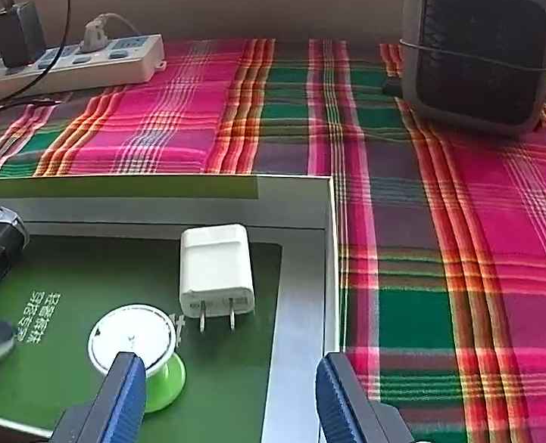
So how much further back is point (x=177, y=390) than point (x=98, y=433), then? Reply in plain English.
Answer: Behind point (x=98, y=433), at a greater camera distance, sits point (x=177, y=390), by 4.0 in.
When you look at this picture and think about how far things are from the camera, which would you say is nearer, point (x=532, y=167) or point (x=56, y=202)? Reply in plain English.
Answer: Of point (x=532, y=167) and point (x=56, y=202), the one in front from the camera's view is point (x=56, y=202).
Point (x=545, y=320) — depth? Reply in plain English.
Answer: The estimated depth of point (x=545, y=320) from the camera is 8.2 in.
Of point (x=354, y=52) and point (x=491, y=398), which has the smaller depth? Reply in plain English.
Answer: Point (x=354, y=52) and point (x=491, y=398) differ in depth, and the closer of them is point (x=491, y=398).
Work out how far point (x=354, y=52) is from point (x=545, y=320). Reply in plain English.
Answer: The distance from point (x=354, y=52) to point (x=545, y=320) is 13.9 in.
